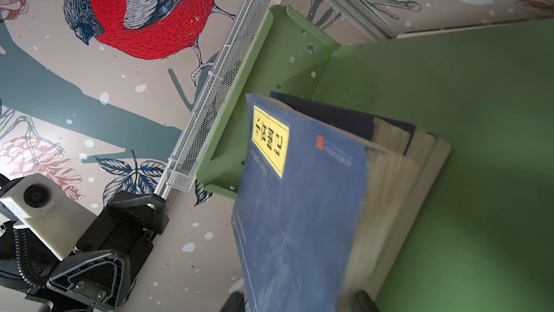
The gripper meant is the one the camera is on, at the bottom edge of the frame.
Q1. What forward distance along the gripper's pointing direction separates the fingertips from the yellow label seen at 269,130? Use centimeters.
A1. It's 12.2 centimeters.

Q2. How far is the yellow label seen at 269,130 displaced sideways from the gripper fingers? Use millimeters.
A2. Maybe 19 millimeters left.

